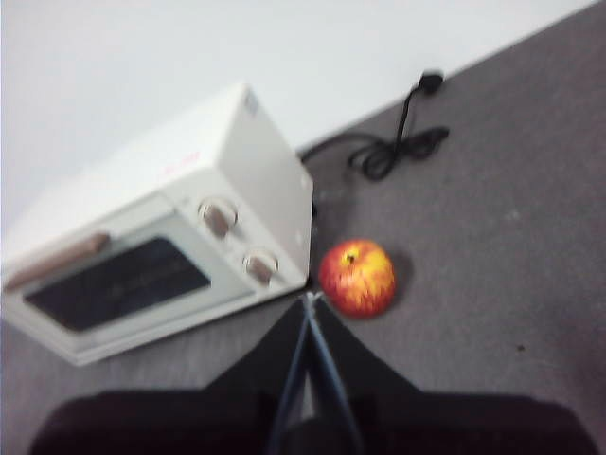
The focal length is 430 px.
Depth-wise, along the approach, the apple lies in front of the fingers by 24.4 centimeters.
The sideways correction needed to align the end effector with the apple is 4.4 centimeters to the right.
